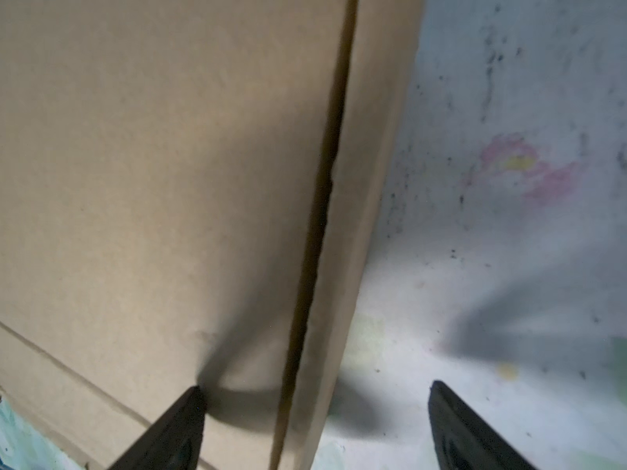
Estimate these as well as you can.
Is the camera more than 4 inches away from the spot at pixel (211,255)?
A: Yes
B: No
B: No
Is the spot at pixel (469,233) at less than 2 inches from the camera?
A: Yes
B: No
B: No
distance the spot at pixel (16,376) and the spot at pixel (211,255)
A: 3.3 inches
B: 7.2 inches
B: 7.2 inches
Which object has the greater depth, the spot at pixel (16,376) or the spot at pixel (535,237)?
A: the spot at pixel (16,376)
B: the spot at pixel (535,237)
A: the spot at pixel (16,376)
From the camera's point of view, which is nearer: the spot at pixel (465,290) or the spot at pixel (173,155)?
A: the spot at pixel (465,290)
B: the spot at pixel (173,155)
B: the spot at pixel (173,155)
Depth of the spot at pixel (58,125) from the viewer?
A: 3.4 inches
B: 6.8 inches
A: 3.4 inches
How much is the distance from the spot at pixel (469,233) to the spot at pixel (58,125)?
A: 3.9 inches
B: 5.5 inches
B: 5.5 inches
